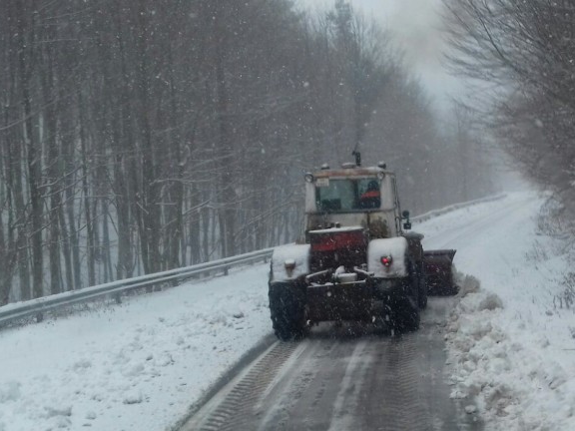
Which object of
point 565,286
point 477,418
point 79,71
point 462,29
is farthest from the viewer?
point 79,71

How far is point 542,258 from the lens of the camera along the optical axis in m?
32.9

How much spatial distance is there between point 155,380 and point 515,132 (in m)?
23.7

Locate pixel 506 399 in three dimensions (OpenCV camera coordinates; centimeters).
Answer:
(200, 168, 1247)

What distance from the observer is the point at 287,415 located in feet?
42.0

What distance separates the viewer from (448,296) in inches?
1044

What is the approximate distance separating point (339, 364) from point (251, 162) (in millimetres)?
37655

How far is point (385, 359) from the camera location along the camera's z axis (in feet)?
55.9

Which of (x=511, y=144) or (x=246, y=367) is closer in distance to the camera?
(x=246, y=367)

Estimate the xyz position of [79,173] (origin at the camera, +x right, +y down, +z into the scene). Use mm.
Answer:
(-8115, -1655, 53570)

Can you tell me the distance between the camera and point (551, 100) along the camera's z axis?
25.5 metres

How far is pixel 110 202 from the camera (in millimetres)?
51166

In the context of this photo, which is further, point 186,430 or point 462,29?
point 462,29

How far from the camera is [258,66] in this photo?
56252 millimetres

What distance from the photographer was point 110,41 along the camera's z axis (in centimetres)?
4336

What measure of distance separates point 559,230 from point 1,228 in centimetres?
2002

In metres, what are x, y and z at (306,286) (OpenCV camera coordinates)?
(0.28, 1.02, 19.58)

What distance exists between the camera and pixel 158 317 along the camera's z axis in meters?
23.8

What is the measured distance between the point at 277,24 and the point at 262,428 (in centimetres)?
4940

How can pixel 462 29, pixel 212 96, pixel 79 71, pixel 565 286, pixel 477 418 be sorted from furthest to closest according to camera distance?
pixel 212 96 > pixel 79 71 > pixel 462 29 > pixel 565 286 > pixel 477 418

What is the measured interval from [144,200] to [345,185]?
76.6 feet

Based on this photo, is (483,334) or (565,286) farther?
(565,286)

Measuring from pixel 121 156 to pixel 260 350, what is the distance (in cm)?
2750
